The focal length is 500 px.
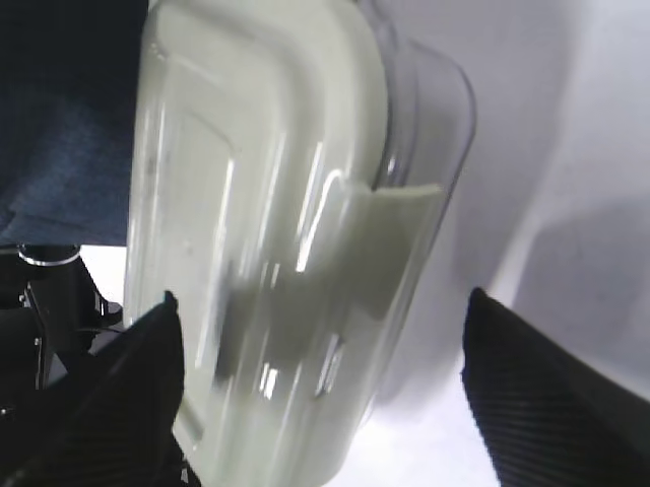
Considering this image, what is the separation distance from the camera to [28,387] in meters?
0.516

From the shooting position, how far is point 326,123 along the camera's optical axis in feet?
0.299

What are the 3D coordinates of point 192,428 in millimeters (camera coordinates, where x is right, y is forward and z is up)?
(-39, 147, -60)

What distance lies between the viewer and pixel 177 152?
139 millimetres

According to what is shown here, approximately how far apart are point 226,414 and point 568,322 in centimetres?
8.7

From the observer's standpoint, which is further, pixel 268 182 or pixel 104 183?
pixel 104 183

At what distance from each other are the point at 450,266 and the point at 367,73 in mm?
72

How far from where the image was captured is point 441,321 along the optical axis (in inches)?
5.81

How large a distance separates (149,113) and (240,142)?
0.051m

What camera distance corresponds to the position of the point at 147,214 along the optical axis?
0.519 feet

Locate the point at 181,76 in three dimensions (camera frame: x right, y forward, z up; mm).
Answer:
(-38, 132, 39)

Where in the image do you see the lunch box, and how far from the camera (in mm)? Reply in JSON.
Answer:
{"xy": [265, 255], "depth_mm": 108}

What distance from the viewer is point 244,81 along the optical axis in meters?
0.107

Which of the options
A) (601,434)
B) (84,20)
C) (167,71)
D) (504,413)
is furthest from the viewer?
(84,20)

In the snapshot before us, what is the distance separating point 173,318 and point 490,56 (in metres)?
0.100

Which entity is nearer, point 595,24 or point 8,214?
point 595,24

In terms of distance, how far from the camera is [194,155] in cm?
13.0

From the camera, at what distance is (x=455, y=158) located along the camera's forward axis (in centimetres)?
13.1
